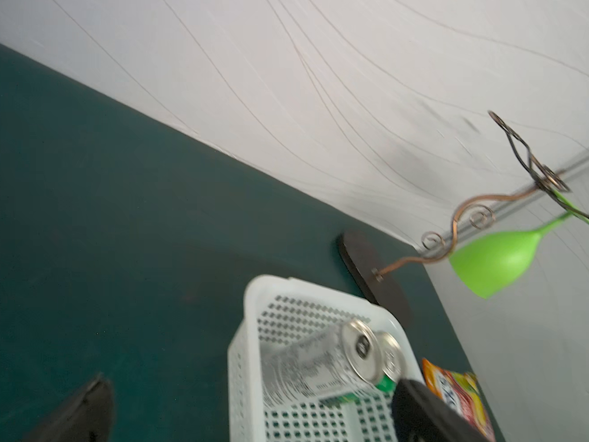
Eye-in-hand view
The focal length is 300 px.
I'd like the distance from the camera to the surface at <157, 31>. Round it. The surface at <157, 31> sits about 16 in away.
Distance from the surface at <157, 31> to the surface at <24, 216>? Round it. They're about 11 in apart.
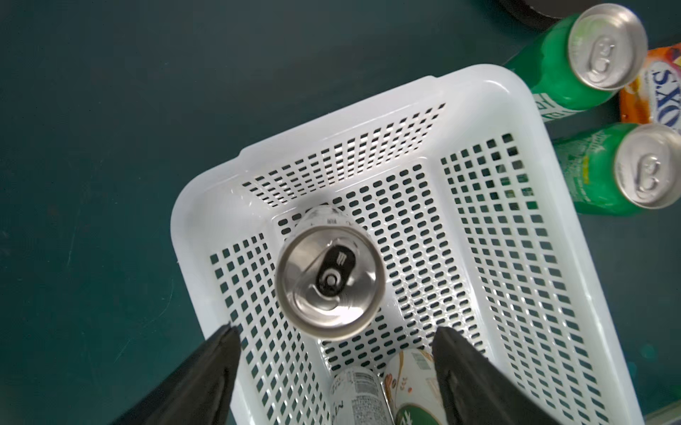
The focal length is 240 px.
I'd like the distance from the camera to the surface at <79, 256>. Round it. The surface at <79, 256> sits about 10 in away.
Distance from the surface at <516, 326> to the surface at <426, 318>? Round it. They're about 3 in apart.
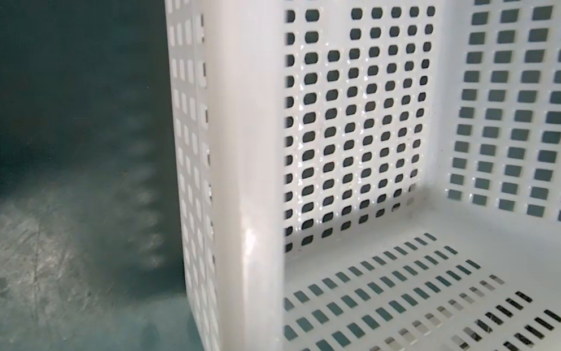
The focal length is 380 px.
I'd like the distance from the camera to the surface at <91, 198>. Round it. The surface at <91, 198> sits about 6 in away.
Distance from the surface at <131, 25> to the surface at <405, 301>? Round it. They're about 7 in apart.
